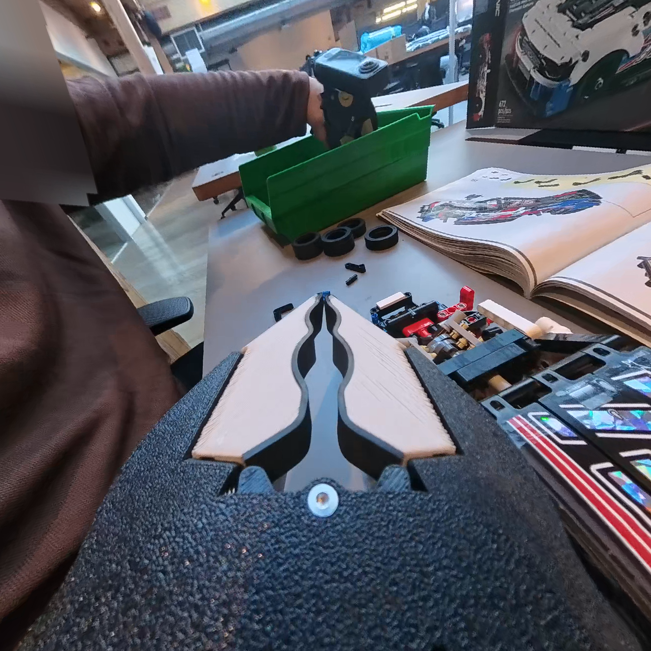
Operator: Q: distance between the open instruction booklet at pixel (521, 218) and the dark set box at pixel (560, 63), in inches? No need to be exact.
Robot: Best guess: 16 inches.
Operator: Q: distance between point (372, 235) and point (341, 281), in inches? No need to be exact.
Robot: Best guess: 4 inches.
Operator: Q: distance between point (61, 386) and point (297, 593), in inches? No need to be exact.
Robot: Best guess: 11 inches.
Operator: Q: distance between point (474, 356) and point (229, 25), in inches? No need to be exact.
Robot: Best guess: 291 inches.
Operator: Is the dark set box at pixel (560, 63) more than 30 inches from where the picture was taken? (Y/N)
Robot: N.
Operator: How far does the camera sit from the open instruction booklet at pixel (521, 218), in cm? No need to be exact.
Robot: Close to 26 centimeters.
